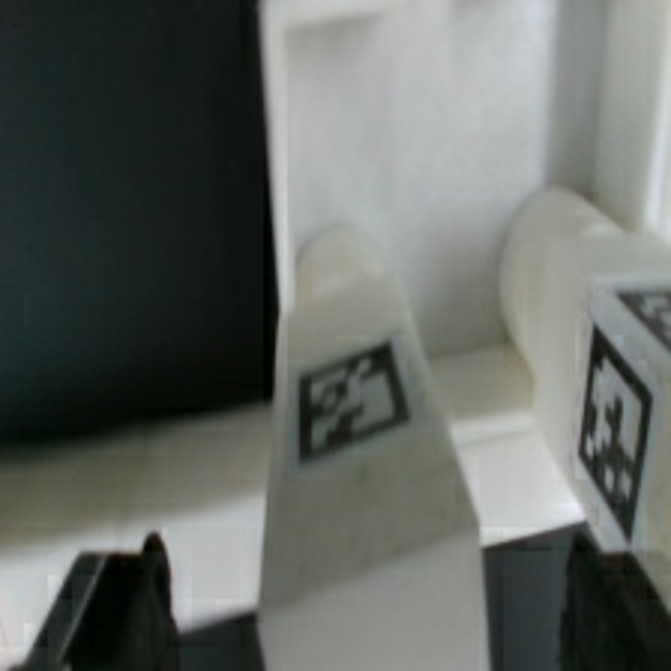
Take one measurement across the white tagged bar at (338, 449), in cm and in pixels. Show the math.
Real size ≈ 3.2 cm
Edges: (274, 449), (453, 449)
Apparent size = 453 - 274 = 179 px
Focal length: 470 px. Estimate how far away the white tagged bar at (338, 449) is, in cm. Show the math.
Distance from the camera = focal length * real size / apparent size = 470 * 3.2 / 179 = 8.4 cm
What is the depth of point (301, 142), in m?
0.140
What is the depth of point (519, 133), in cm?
14.5
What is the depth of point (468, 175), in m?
0.147
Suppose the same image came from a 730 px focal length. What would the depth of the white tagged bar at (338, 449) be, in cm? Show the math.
Distance from the camera = focal length * real size / apparent size = 730 * 3.2 / 179 = 13.1 cm
